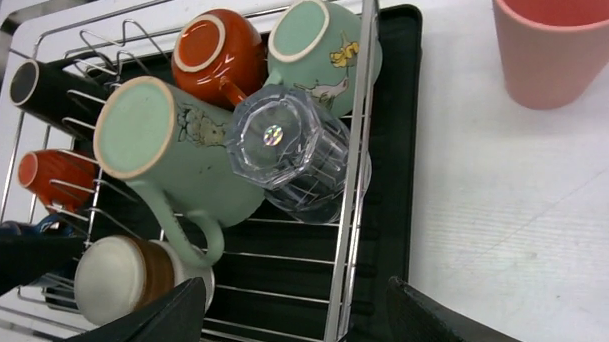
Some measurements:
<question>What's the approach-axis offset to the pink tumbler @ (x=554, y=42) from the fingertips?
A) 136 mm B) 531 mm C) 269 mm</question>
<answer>A</answer>
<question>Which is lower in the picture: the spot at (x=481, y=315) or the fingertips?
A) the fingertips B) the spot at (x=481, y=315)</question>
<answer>B</answer>
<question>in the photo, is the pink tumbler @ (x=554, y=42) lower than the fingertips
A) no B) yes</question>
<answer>A</answer>
